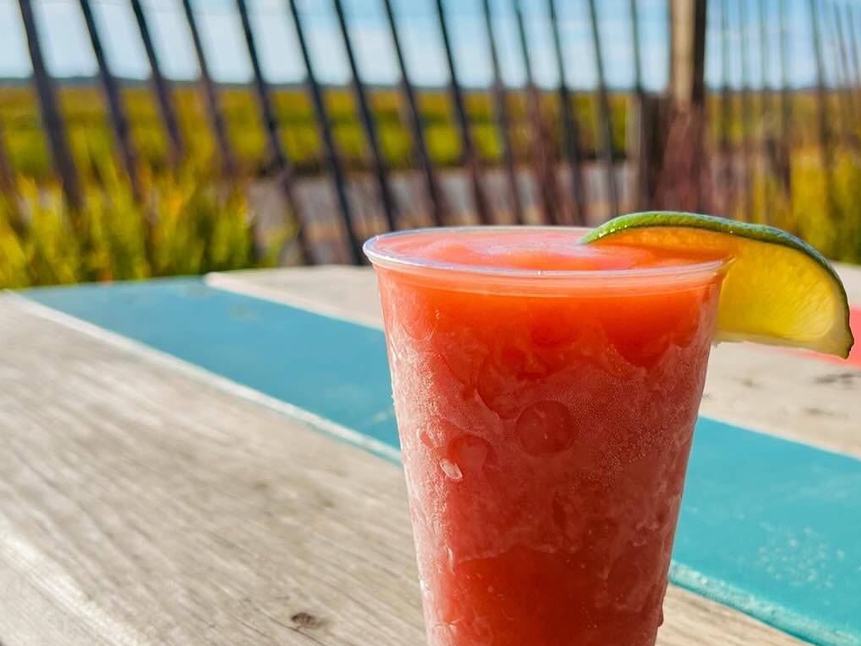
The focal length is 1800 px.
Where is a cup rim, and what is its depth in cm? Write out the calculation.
Pixel: (525, 271)
Opposite edges: (364, 247), (717, 275)
Span in the image = √((717 − 364)² + (275 − 247)²) = 354 px
True span ≈ 8.4 cm
Depth = focal length × true span / span in the image = 1800 × 8.4 / 354 = 42.7 cm
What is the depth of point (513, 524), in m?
0.44
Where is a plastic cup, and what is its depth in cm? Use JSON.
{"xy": [544, 460], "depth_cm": 43.7}
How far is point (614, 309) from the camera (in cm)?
43.1
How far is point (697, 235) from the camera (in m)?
0.45
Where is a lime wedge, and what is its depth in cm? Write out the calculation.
Pixel: (750, 277)
Opposite edges: (616, 217), (850, 332)
Span in the image = √((850 − 616)² + (332 − 217)²) = 261 px
True span ≈ 6.7 cm
Depth = focal length × true span / span in the image = 1800 × 6.7 / 261 = 46.2 cm
